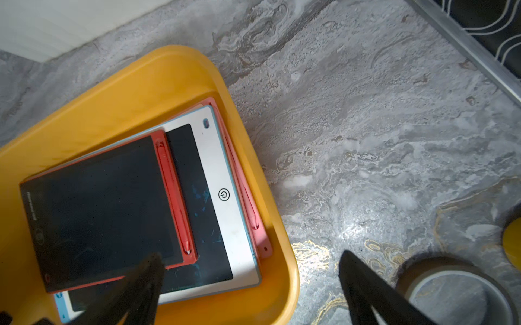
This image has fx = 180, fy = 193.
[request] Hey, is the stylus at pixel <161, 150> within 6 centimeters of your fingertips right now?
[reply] Nope
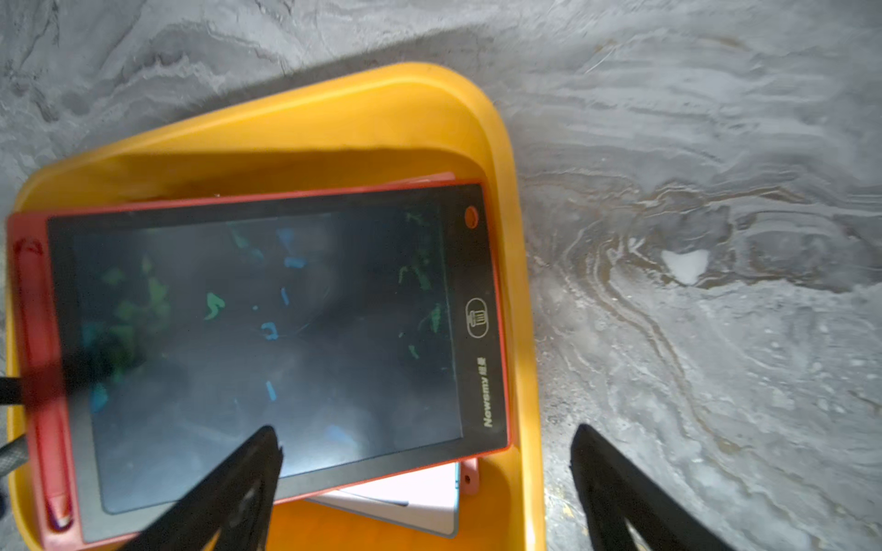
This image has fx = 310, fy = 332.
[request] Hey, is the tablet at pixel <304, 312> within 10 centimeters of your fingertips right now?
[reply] Yep
